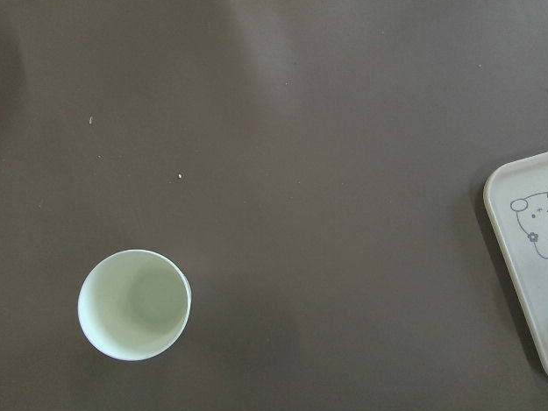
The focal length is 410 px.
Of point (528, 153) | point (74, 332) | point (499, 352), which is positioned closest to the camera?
point (74, 332)

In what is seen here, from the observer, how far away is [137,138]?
38.4 centimetres

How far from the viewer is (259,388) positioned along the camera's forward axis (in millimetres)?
357

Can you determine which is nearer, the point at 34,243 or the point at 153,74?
the point at 34,243

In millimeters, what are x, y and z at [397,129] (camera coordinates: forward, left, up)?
(404, -122, 75)

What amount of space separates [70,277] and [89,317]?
0.296 ft

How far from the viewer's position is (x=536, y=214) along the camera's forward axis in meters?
0.40

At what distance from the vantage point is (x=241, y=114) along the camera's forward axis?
0.40m

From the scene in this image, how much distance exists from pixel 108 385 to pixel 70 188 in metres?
0.18

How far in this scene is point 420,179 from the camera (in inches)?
15.64

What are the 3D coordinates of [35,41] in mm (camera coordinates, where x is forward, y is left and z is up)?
(392, 231, 159)

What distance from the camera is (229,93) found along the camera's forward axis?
0.40m

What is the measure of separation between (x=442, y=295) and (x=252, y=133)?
235 mm

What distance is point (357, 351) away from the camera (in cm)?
36.8

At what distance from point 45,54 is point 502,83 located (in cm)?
45.7

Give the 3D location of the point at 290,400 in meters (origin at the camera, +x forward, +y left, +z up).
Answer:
(0.357, -0.015, -0.171)

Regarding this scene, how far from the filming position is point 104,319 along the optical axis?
12.15 inches

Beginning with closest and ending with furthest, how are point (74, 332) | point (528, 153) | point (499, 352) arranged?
point (74, 332) → point (499, 352) → point (528, 153)

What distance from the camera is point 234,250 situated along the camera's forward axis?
374mm

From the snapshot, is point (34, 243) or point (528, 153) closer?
point (34, 243)

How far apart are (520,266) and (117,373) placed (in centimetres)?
38.2

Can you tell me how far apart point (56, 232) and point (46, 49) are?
17.9 cm

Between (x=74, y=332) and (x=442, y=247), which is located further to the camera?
(x=442, y=247)
